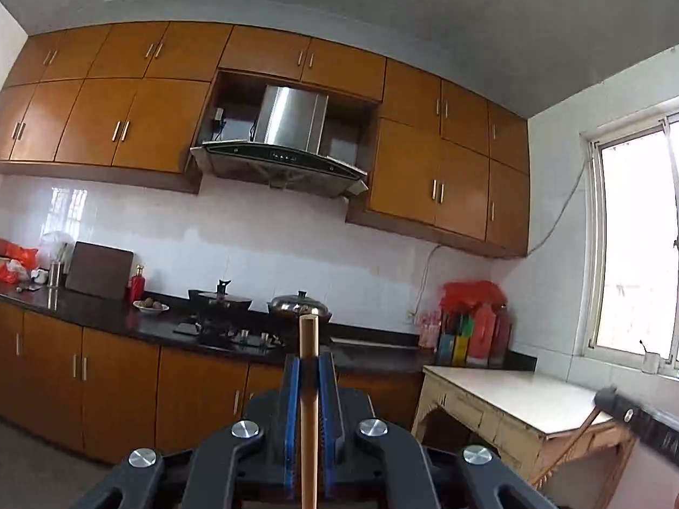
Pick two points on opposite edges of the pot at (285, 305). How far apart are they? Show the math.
True size ≈ 26.9 cm
Edges: (269, 302), (327, 308)
Size in the image = sqrt((327 - 269)^2 + (308 - 302)^2) = 58 px
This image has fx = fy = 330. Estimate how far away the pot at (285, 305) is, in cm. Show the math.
Depth = focal length * true size / size in the image = 330 * 26.9 / 58 = 153.1 cm
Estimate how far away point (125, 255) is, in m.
1.647
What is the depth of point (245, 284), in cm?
179.6
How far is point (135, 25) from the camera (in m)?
1.309
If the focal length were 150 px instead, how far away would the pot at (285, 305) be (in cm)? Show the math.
Depth = focal length * true size / size in the image = 150 * 26.9 / 58 = 69.6 cm
